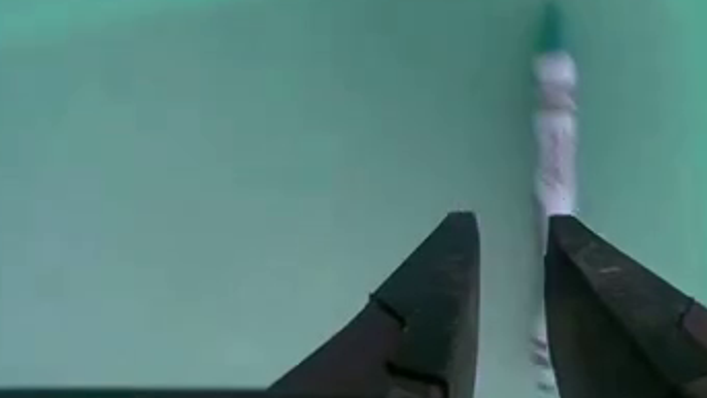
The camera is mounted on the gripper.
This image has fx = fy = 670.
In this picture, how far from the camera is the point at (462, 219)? about 103 mm
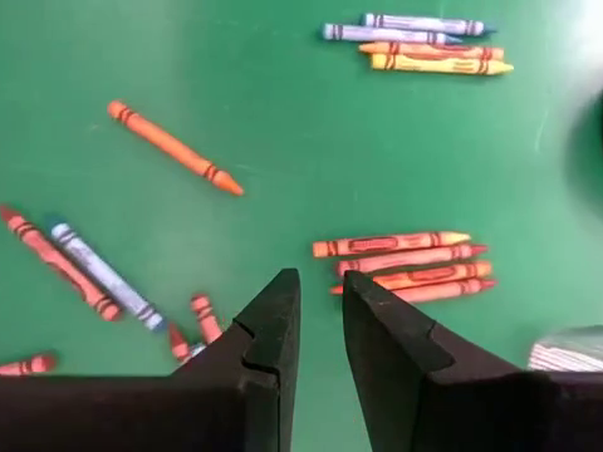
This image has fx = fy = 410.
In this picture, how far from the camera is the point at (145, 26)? about 248 mm
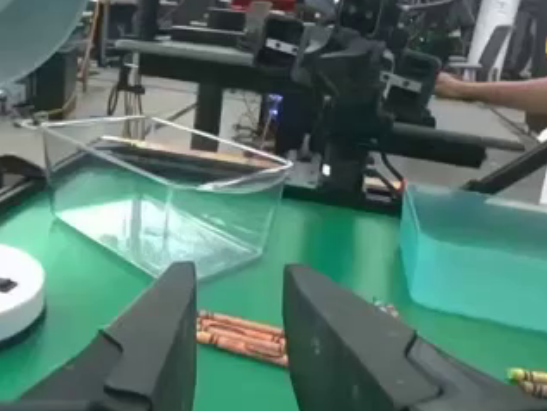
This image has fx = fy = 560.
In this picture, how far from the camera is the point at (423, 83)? about 564 mm
